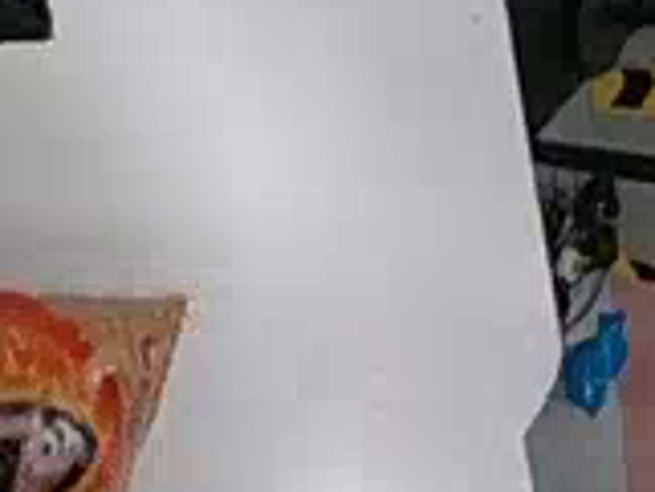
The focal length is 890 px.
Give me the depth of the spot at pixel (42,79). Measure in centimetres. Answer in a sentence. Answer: Measured from the camera, the spot at pixel (42,79) is 34.2 centimeters away.
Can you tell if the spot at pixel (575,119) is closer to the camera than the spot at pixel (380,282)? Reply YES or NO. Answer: NO
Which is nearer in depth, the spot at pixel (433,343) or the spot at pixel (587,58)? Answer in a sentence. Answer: Of the spot at pixel (433,343) and the spot at pixel (587,58), the one in front from the camera's view is the spot at pixel (433,343).
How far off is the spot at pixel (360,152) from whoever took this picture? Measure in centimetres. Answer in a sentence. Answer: The distance between the camera and the spot at pixel (360,152) comes out to 49.3 centimeters.
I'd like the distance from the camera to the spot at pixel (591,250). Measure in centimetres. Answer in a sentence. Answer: The z-distance from the camera to the spot at pixel (591,250) is 257.2 centimeters.
